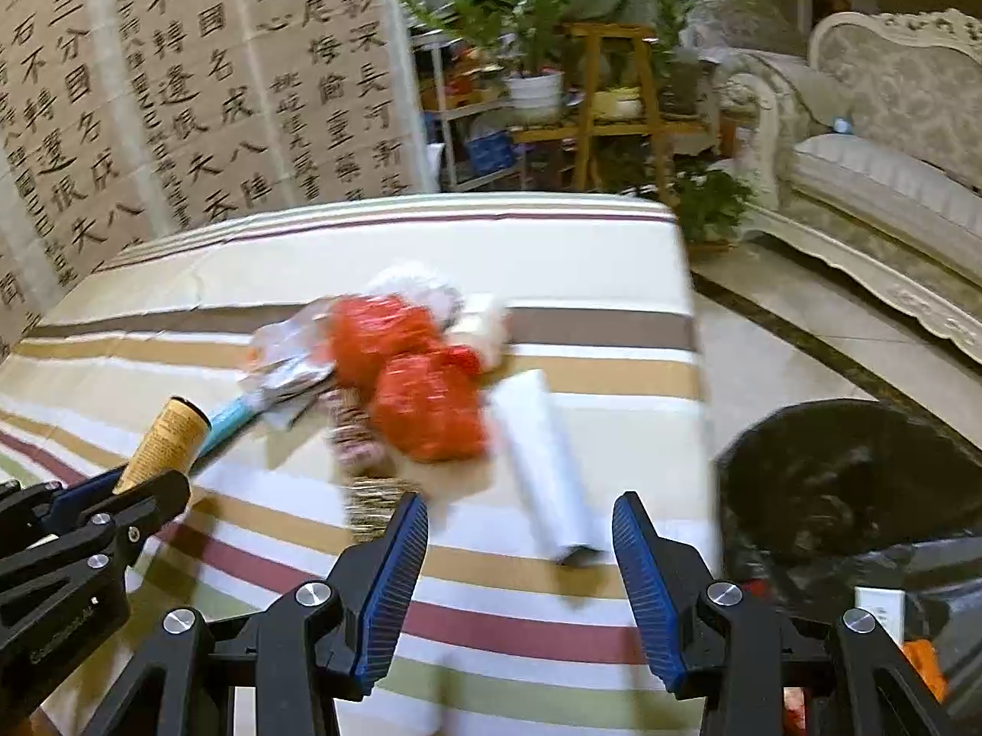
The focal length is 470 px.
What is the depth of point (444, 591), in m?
0.140
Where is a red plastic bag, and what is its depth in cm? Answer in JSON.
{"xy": [424, 406], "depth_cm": 16.4}
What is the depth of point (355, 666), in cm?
6.3
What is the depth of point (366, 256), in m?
0.318
